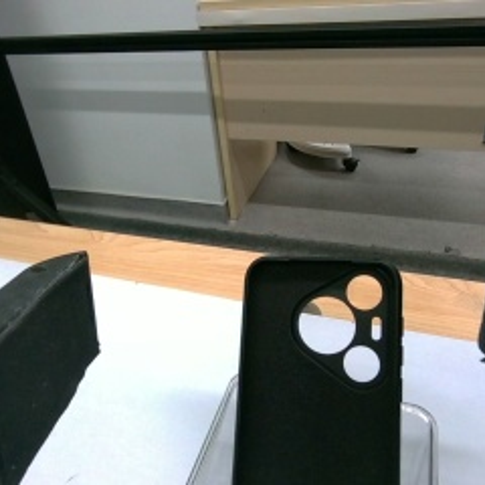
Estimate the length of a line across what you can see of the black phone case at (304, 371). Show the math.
Real span ≈ 7.6 cm
Opposite edges: (242, 370), (399, 374)
Span in pixels = √((399 - 242)² + (374 - 370)²) = 157 px
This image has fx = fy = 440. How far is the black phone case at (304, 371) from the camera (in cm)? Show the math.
Distance from the camera = focal length × real span / span in pixels = 440 × 7.6 / 157 = 21.3 cm
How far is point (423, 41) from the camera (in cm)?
85.6
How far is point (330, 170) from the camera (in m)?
1.950
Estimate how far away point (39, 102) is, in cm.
160.8
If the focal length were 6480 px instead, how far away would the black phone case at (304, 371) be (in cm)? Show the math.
Distance from the camera = focal length × real span / span in pixels = 6480 × 7.6 / 157 = 313.7 cm
